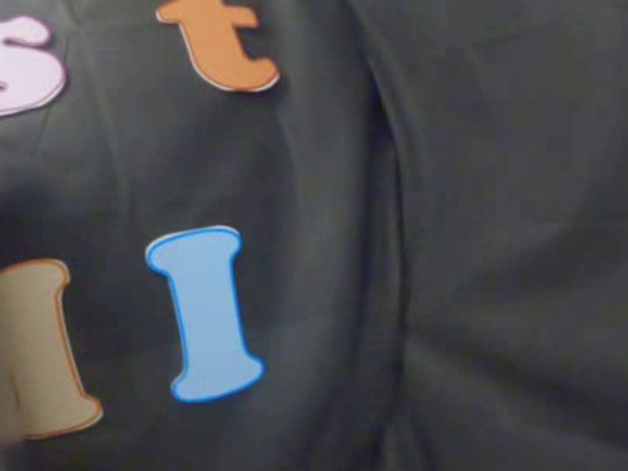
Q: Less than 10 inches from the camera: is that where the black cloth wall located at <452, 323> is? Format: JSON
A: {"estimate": false}
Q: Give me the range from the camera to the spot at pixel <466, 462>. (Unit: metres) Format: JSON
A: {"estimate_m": 0.754}
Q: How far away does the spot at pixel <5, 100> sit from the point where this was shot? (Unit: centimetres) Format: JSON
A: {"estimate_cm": 63.6}
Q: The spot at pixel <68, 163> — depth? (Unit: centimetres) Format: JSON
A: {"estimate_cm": 65.3}
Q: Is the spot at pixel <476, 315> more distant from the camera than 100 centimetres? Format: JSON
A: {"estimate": false}
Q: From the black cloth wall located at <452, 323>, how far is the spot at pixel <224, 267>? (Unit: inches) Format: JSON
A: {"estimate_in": 15.2}
